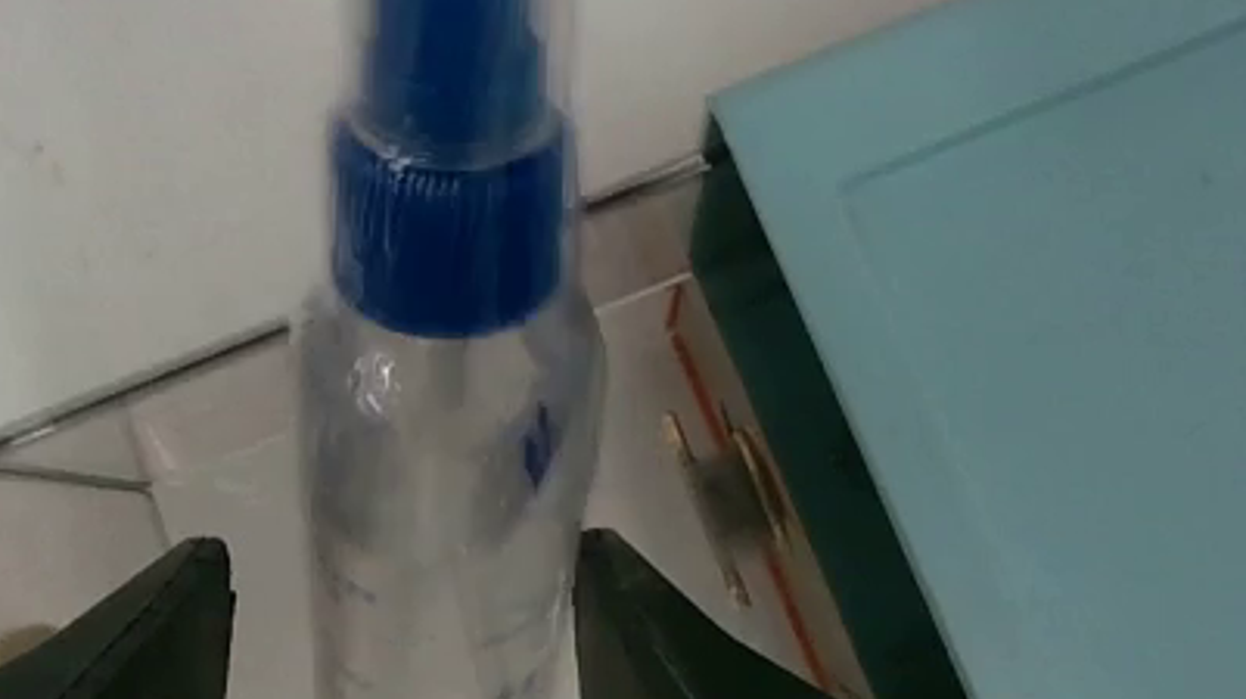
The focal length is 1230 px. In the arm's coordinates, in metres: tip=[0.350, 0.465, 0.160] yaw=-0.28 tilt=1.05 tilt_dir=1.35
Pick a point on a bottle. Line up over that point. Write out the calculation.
Bottle: at (448, 333)
Where the gripper would land: (484, 587)
Gap right in the image ≈ 0.010 m (measured parallel to the ground, though from here the point appears left of the landing spot)
Gap up in the image ≈ 0.020 m
Image right, in the arm's axes = (cos(yaw), sin(yaw)) = (cos(-0.28), sin(-0.28)) = (0.961, -0.276)
Image up, in the arm's axes = (-sin(yaw), cos(yaw)) = (0.276, 0.961)
Move = gap right · image right + gap up · image up = 0.010 · (0.961, -0.276) + 0.020 · (0.276, 0.961) = (0.015, 0.016) m
Goal = tip + move = (0.350, 0.465) + (0.015, 0.016) = (0.365, 0.481) m
Length of the move = √(0.015² + 0.016²) = 0.022 m
Lined up already (within 0.02 m)? 0.022 ≥ 0.02, so no
